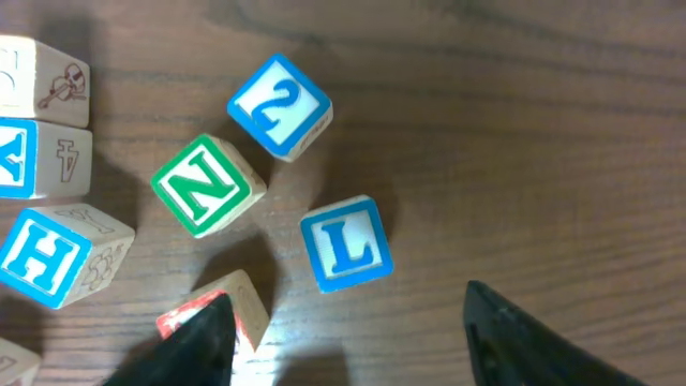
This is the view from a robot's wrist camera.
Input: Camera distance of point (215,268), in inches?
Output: Somewhere near 6.5 inches.
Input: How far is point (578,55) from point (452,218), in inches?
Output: That's roughly 3.9 inches.
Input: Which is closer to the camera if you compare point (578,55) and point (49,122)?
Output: Point (49,122) is nearer.
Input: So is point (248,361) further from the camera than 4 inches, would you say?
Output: yes
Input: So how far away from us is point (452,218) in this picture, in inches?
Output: It's roughly 6.5 inches from the lens.
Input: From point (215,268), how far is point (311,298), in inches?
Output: About 1.9 inches apart.
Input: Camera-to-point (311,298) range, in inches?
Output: Its depth is about 6.5 inches.
